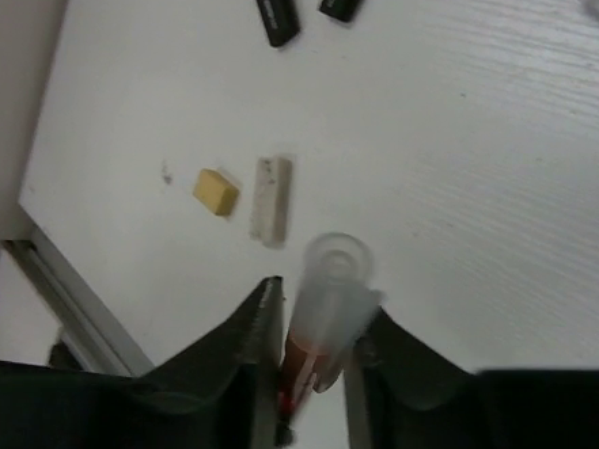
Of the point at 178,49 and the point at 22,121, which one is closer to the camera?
the point at 178,49

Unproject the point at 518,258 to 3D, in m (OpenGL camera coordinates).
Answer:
(0.100, -0.015, -0.241)

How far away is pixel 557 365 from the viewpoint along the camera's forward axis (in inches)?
8.93

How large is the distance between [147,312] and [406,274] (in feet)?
0.809

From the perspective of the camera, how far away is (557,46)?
235mm

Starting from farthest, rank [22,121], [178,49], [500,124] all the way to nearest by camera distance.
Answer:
[22,121] > [178,49] > [500,124]

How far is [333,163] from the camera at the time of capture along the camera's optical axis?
31.9 centimetres

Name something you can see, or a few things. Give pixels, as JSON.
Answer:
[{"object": "clear cap", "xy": [337, 277]}]

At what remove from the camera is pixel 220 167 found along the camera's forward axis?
390 mm

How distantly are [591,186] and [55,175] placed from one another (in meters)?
0.534

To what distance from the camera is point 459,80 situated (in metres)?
0.267

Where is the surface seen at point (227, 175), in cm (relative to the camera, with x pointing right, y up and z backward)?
(-5.1, 3.5, -38.4)

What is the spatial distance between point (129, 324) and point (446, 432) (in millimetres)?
453

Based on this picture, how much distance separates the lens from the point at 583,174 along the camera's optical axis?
8.84 inches

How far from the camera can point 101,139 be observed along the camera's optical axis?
520mm

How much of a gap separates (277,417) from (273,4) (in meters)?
0.291

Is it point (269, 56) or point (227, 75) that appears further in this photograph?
point (227, 75)

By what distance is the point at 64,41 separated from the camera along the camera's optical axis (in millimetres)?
596
